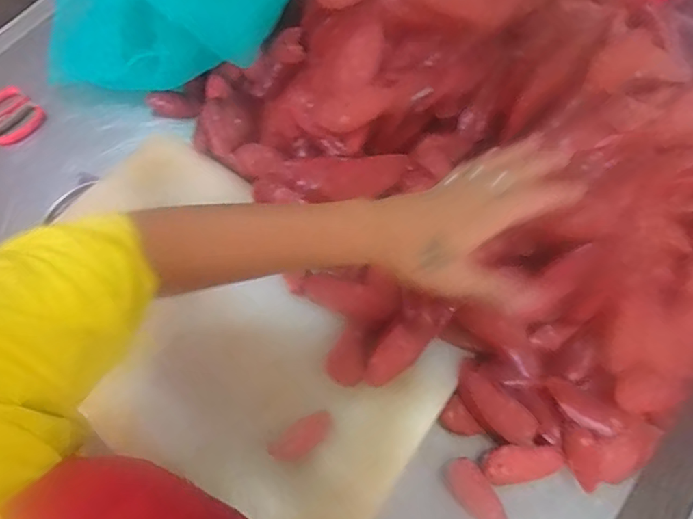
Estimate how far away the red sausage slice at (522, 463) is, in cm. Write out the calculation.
Edge pixels: (480, 468), (563, 456)
Real size ≈ 7.6 cm
Apparent size = √((563 - 480)² + (468 - 456)²) = 84 px
Focal length ≈ 480 px
Distance = focal length · real size / apparent size = 480 · 7.6 / 84 = 43.4 cm
